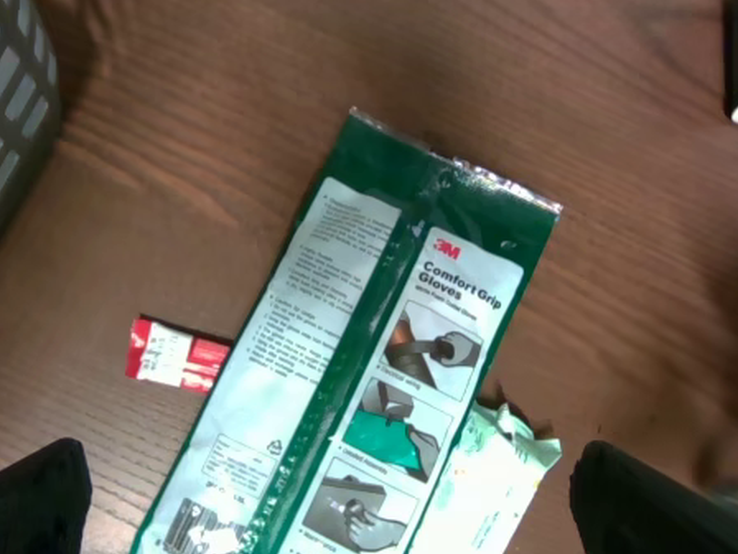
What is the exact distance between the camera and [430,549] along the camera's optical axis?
0.962 ft

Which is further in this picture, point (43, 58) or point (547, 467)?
point (547, 467)

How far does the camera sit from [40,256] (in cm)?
29.5

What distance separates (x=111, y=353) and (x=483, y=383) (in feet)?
0.733

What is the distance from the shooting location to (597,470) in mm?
89

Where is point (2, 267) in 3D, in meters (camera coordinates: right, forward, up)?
(-0.211, 0.290, 0.005)

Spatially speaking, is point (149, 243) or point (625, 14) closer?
point (149, 243)

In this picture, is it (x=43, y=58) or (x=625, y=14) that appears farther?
(x=625, y=14)

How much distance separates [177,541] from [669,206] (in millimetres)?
373

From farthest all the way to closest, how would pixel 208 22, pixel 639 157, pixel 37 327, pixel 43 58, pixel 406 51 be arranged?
pixel 639 157
pixel 406 51
pixel 208 22
pixel 37 327
pixel 43 58

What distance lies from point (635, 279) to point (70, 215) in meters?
0.359

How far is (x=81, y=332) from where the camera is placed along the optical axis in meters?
0.294

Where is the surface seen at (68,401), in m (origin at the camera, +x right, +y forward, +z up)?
(-0.170, 0.288, -0.070)

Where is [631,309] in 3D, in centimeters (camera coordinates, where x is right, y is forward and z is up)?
(17.1, 36.3, -2.1)

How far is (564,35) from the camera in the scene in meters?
0.382

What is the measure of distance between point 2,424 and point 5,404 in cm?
1.1

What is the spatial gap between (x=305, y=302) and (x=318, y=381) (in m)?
0.044

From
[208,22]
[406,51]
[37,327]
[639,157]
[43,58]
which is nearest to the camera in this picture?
[43,58]

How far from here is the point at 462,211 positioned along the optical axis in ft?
1.050

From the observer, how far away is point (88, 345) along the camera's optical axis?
0.294 m

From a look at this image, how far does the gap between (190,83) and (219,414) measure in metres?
0.202

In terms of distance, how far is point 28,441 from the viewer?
11.07 inches

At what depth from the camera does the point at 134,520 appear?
28.6cm
